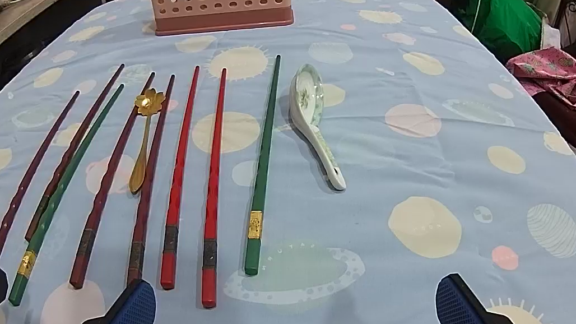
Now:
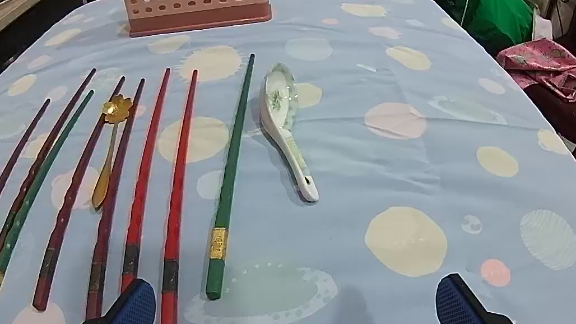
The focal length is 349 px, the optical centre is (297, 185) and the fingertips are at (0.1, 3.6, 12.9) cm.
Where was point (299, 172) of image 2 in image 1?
[329, 163]
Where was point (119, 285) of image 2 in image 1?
[158, 263]
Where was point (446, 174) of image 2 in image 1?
[459, 169]
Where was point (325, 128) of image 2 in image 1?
[349, 125]
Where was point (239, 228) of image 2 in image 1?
[274, 212]
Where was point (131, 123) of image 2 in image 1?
[165, 116]
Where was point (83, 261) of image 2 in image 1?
[122, 241]
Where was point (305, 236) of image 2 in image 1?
[334, 220]
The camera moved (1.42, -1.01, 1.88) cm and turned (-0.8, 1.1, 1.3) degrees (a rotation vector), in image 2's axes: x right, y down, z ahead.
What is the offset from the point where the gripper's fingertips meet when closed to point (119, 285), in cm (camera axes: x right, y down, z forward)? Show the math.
Match in image 1: (158, 263)
Lens distortion: too large to triangulate
Depth by eye ≈ 16.5 cm
Right of the camera ≈ -9.7 cm
Down from the camera ≈ 5.4 cm
Offset = (right, down, depth) − fingertips = (-9.7, 5.4, 16.5) − (0.1, 3.6, 12.9) = (-9.8, 1.8, 3.6) cm
Is that point where the fingertips would close? no
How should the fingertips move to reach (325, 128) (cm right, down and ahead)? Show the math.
Match in image 1: (349, 125)
Lens distortion: small
With the camera's turn undone = (349, 125) rotated by (0.8, -1.1, -1.3) degrees = (341, 119)
Disparity in x = 341 − 325 = 16 px
Pixels from centre = 341 − 297 = 44 px
Depth = (focal length × move right − pixels from centre × move ahead) ÷ disparity = (349 × 1.42 − 44 × 1.88) ÷ 16 = (495.58 − 82.72) ÷ 16 = 412.86 ÷ 16 = 25.8 cm
Right of the camera = (x − centre x) × depth ÷ focal length = (325 − 297) × 25.8 ÷ 349 = 2.1 cm
Down from the camera = (y − centre y) × depth ÷ focal length = (128 − 185) × 25.8 ÷ 349 = -4.2 cm
Offset = (right, down, depth) − fingertips = (2.1, -4.2, 25.8) − (0.1, 3.6, 12.9) = (2.0, -7.8, 12.9) cm
Is that point where the fingertips would close? no
